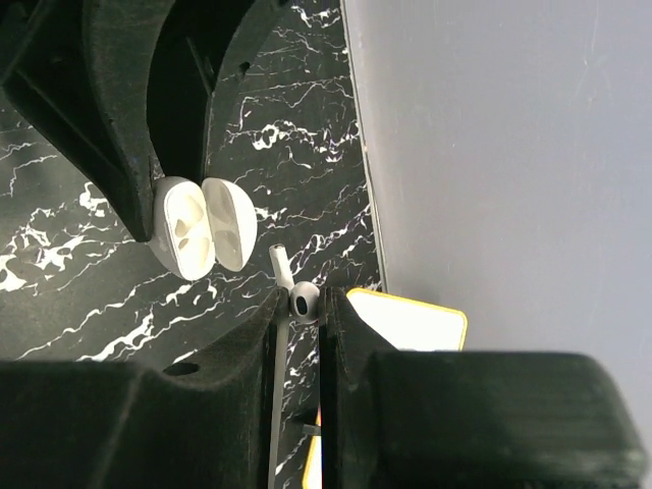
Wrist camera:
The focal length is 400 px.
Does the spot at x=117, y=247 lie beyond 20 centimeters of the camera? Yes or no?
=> yes
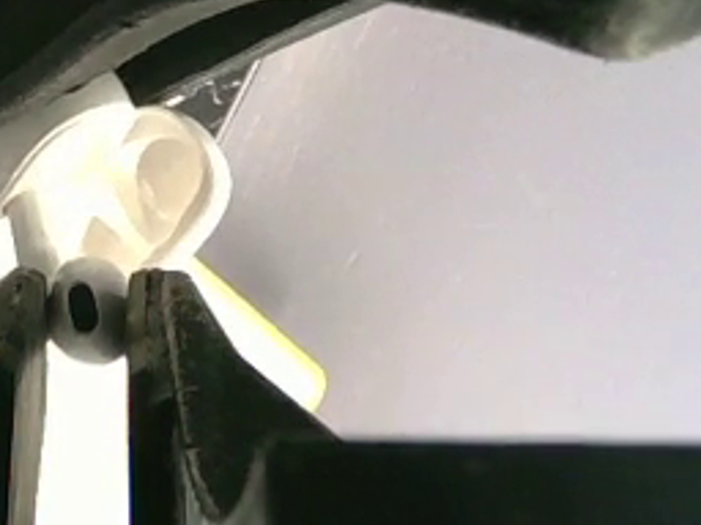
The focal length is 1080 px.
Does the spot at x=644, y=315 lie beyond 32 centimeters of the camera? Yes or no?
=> yes
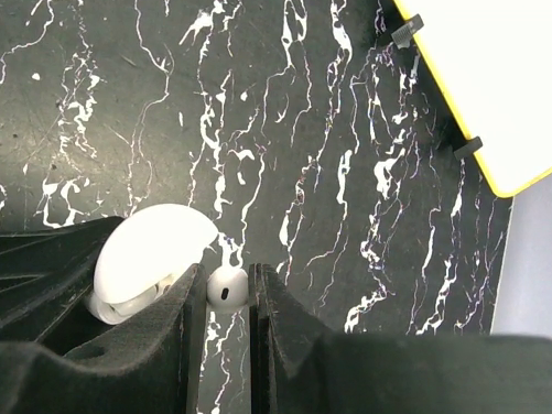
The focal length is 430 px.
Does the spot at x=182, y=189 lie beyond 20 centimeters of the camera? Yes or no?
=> yes
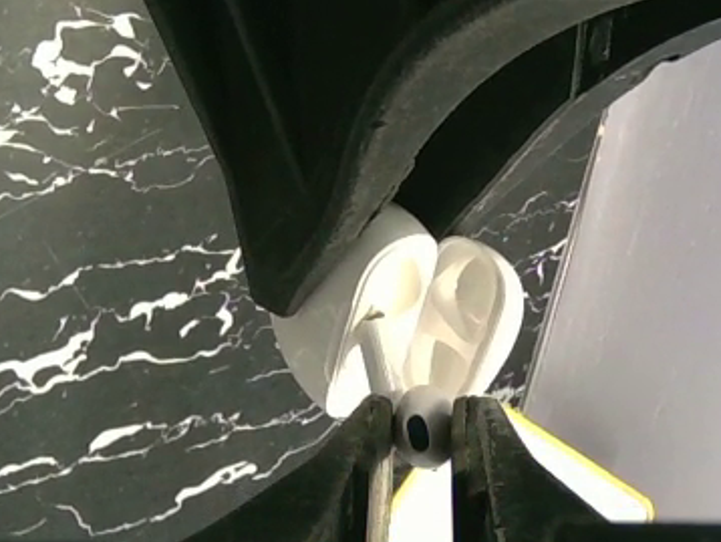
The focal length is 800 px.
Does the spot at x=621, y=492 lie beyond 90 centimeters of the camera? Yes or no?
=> no
